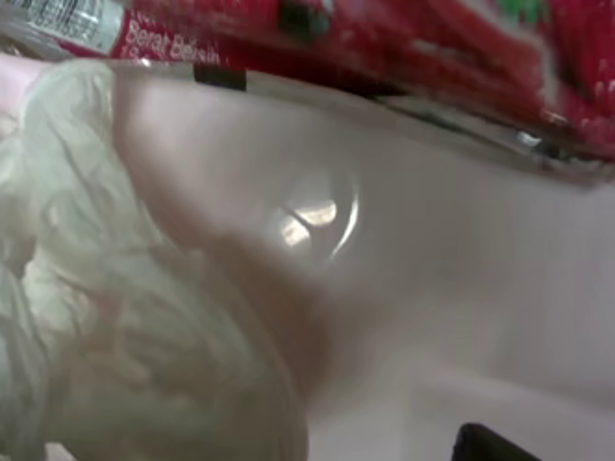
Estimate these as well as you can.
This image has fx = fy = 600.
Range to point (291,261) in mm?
123
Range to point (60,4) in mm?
113
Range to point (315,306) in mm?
124
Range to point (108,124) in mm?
119
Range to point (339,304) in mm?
124
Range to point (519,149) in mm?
113
